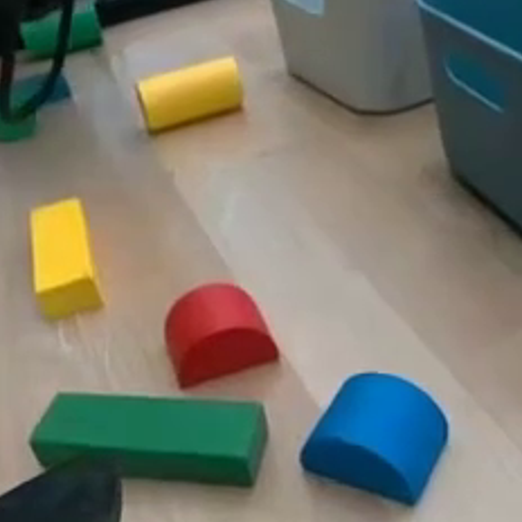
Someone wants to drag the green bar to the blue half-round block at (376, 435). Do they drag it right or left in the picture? right
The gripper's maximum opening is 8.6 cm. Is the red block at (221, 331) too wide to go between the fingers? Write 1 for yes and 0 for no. 0
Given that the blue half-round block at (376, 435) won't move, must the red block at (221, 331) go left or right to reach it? right
